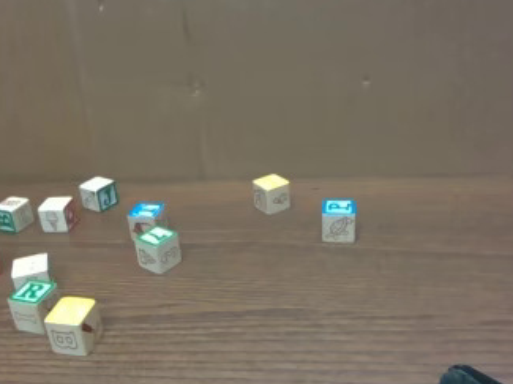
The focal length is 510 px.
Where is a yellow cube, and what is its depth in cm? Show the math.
Position in the image: (71, 324)
Opposite edges: (69, 355), (74, 297)
Size in pixels = √((74 − 69)² + (355 − 297)²) = 58 px
True size ≈ 4.3 cm
Distance from the camera = focal length × true size ÷ size in pixels = 510 × 4.3 ÷ 58 = 37.8 cm
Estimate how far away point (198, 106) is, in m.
0.619
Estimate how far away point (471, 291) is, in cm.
39.3
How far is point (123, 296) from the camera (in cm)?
44.4
